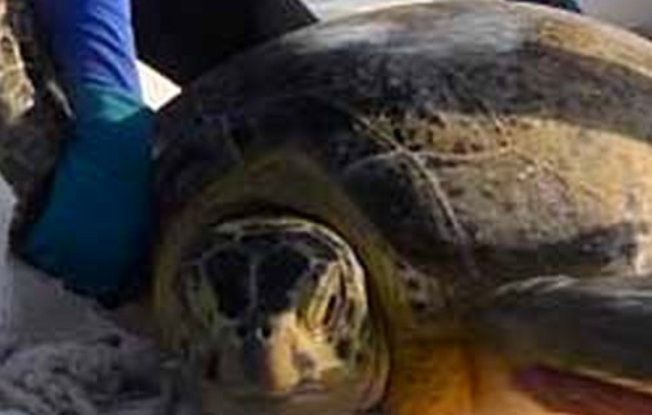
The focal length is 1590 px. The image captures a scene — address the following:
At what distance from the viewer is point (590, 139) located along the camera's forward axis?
1.40m

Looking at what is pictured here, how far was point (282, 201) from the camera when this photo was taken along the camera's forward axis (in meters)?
1.41

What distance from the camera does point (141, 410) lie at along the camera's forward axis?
1267 mm

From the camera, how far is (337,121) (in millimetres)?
1401

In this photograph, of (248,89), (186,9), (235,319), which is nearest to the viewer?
(235,319)

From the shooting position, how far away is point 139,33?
1.97 meters

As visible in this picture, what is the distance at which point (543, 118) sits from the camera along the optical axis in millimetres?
1403

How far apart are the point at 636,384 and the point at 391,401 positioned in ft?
0.85

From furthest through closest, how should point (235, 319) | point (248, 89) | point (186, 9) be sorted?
1. point (186, 9)
2. point (248, 89)
3. point (235, 319)

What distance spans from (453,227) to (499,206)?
0.04 metres

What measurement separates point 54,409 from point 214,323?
5.5 inches

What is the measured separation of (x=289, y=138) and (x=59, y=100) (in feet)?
0.91

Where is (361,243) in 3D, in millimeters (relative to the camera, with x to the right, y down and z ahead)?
(29, 30, 1344)

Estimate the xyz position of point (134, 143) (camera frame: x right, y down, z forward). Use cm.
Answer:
(-17, -6, 142)

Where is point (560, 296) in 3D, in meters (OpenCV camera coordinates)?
(0.17, 0.06, 1.21)

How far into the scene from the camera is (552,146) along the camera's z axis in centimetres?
138

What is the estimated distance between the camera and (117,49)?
145 centimetres

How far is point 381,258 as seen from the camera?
1.33 metres

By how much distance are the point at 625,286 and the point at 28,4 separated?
2.41ft

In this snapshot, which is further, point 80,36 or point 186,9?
point 186,9

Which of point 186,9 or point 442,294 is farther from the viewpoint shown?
point 186,9

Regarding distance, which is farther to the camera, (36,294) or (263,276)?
(36,294)

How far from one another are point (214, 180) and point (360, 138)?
0.15 m
